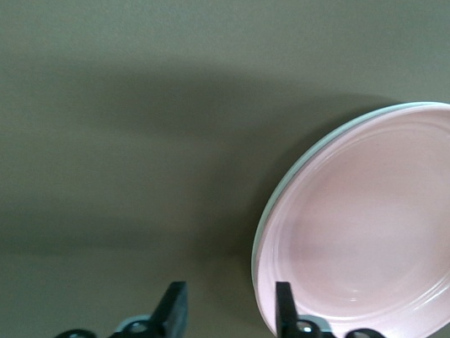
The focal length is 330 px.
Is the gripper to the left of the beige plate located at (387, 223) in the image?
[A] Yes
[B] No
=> [A]
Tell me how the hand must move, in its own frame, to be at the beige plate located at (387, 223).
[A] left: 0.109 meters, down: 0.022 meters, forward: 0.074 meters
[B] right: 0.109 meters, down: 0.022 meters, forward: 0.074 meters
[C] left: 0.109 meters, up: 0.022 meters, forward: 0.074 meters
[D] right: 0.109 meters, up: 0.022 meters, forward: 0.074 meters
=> [D]
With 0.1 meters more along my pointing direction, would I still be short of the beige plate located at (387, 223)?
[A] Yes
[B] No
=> [B]
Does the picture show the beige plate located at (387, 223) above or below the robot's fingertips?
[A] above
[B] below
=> [A]
